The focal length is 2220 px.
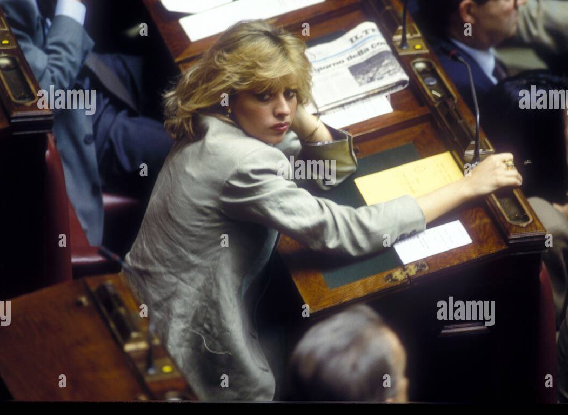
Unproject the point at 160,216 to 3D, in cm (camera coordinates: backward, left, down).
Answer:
(-791, 44, 3)

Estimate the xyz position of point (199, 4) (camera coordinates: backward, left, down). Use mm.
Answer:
(-8625, 330, -787)

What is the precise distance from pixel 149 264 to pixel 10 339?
572 mm

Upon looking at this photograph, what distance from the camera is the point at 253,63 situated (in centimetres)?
772

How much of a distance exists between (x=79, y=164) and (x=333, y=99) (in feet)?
3.19

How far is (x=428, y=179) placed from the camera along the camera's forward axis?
26.3 feet

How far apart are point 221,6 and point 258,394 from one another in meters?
1.58

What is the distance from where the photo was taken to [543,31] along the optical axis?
28.4ft

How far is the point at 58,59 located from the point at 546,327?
2.04m

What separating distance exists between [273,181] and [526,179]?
3.53 feet

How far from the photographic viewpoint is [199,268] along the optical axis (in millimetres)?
7774

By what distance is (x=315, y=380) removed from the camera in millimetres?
7655

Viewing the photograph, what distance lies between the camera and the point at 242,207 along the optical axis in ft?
25.1

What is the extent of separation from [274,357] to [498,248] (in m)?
0.90

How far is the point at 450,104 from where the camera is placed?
8.27 meters

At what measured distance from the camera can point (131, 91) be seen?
27.5 feet

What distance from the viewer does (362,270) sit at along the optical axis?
303 inches

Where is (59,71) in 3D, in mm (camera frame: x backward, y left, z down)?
(-8131, 821, -496)
